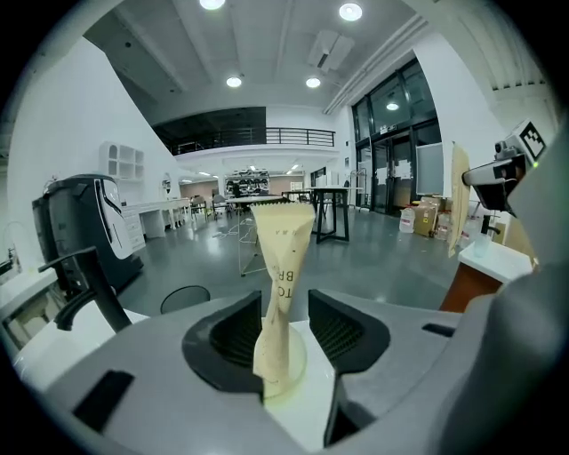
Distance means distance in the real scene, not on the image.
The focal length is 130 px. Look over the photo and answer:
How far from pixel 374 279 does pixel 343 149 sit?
6.130 m

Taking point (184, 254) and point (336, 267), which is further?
point (184, 254)

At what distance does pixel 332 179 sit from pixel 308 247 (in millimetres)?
5481

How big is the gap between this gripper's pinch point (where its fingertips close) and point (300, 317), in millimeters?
780

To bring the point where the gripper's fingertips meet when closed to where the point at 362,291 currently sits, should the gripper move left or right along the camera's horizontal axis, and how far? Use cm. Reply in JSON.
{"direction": "right", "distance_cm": 56.6}

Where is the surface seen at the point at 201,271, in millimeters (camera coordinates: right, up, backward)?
(-860, -466, -1190)

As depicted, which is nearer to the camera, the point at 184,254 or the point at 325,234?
the point at 184,254

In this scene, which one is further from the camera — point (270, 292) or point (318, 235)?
point (318, 235)

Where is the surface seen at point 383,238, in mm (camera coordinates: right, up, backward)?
(1560, -207, -1868)

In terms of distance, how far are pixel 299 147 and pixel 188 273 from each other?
6.175m

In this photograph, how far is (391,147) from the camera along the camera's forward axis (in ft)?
10.357

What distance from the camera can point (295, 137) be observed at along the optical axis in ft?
18.393

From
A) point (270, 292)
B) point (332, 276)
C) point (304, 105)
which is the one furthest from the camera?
point (304, 105)

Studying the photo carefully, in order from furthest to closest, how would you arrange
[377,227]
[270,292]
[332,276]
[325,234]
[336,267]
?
[377,227]
[325,234]
[336,267]
[332,276]
[270,292]

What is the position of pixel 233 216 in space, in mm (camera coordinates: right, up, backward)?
(-1862, 331, -4535)

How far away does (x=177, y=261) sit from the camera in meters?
1.354

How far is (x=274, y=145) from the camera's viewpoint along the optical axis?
534.1 cm

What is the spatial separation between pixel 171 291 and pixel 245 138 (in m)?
6.682

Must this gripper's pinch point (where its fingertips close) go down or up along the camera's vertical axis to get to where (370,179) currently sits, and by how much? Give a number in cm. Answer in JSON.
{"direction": "up", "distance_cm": 179.7}

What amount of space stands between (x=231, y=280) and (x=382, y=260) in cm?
154.2

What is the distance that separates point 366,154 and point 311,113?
11.346ft

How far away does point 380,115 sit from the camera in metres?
3.247

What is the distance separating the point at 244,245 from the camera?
1.849 metres

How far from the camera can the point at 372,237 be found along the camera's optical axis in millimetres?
1949

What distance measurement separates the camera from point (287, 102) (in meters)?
4.961

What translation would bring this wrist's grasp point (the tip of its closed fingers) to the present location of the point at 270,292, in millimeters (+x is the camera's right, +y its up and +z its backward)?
(-123, -445, -819)

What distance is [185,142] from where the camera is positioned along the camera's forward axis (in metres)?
5.090
